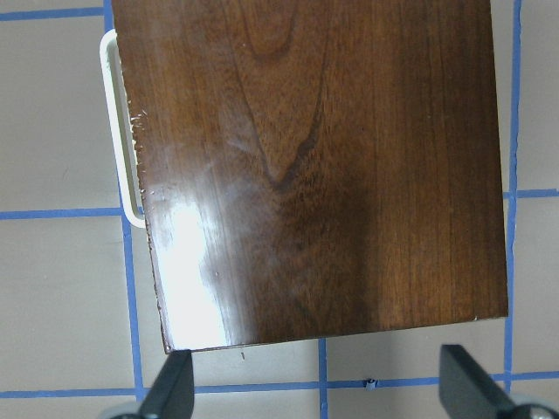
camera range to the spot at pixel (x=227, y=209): 29.1 centimetres
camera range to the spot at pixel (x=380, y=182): 28.9 centimetres
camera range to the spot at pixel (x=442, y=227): 29.3 centimetres
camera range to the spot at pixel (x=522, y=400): 53.2 centimetres
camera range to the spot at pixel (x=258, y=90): 28.2 centimetres
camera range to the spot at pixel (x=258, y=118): 28.4 centimetres
